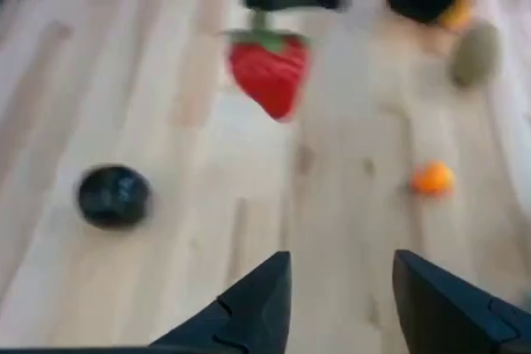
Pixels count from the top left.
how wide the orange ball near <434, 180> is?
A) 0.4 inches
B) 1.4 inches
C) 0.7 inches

B

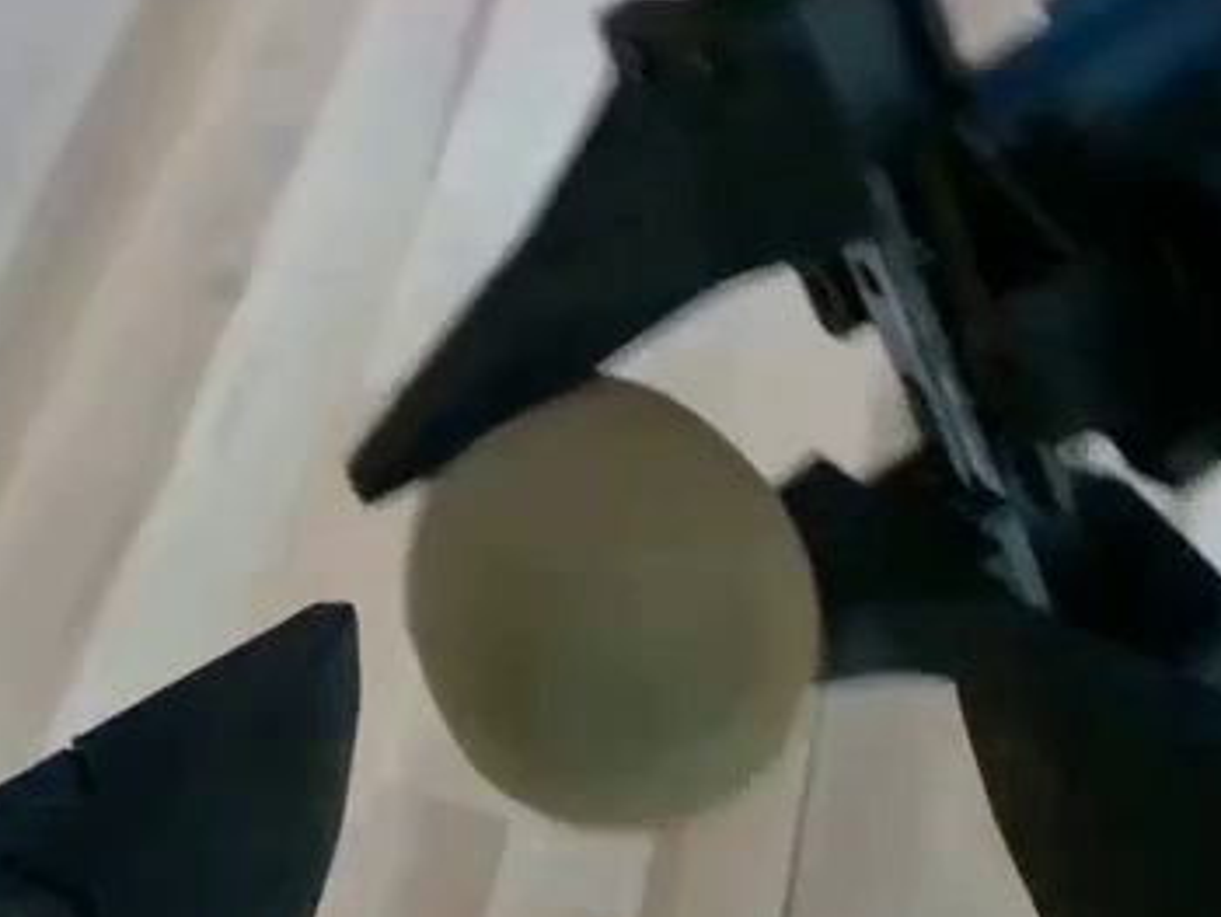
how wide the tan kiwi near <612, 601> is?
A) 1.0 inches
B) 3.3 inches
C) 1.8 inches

C

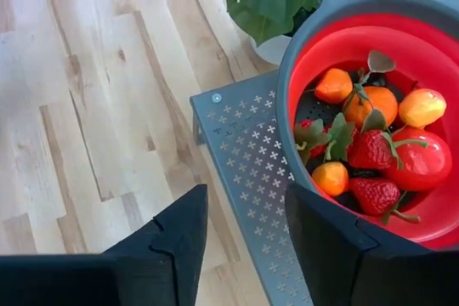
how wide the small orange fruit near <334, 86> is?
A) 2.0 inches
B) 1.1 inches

B

